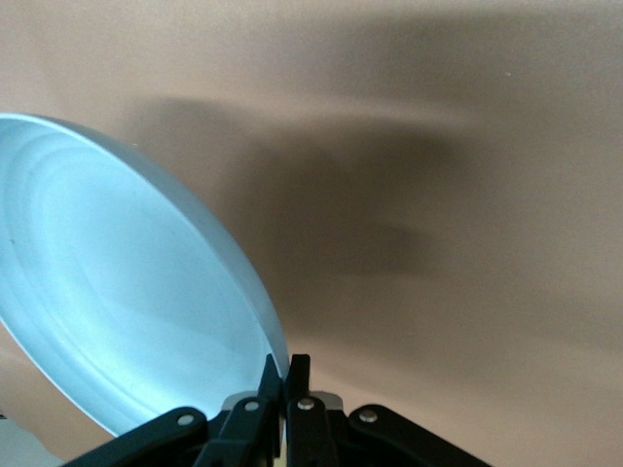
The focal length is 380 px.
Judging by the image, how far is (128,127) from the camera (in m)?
0.274

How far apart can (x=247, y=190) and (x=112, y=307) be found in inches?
4.21

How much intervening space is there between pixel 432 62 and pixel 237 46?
0.107 metres

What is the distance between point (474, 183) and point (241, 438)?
15.5cm

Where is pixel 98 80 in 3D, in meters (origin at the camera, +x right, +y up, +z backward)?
(-0.153, 0.110, -0.265)

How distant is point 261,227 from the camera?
261 mm

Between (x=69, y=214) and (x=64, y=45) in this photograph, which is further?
(x=64, y=45)

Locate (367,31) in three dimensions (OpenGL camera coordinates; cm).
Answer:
(2.5, 9.6, -17.7)

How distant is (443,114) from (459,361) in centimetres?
15.5

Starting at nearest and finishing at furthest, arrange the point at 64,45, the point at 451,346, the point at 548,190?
the point at 548,190 < the point at 451,346 < the point at 64,45

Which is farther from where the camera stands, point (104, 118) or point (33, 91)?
point (33, 91)

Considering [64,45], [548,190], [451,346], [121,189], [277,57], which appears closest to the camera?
[121,189]

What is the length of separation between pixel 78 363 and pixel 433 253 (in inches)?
8.11

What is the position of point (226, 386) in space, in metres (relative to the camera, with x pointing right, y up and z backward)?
(-0.044, -0.076, -0.187)

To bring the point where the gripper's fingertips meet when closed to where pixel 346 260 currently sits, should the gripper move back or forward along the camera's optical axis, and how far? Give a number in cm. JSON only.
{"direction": "forward", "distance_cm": 7.9}

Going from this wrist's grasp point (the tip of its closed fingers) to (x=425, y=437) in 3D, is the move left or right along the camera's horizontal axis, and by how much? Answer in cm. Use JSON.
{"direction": "right", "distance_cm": 4.0}

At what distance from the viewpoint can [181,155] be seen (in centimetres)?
26.3

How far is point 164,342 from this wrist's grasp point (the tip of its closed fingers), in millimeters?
74

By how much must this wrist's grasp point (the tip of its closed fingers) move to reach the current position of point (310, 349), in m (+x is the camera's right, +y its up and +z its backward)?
(0.008, -0.030, -0.132)

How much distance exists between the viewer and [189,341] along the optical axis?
0.618 ft

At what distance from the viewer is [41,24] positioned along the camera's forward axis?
26.4cm

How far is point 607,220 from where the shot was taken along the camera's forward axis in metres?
0.169

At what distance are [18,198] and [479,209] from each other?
0.710 feet

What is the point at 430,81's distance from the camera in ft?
0.575

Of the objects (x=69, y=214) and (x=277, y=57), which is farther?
(x=277, y=57)

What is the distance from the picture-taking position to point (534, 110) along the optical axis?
0.163m

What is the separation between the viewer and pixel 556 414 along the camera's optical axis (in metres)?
0.227
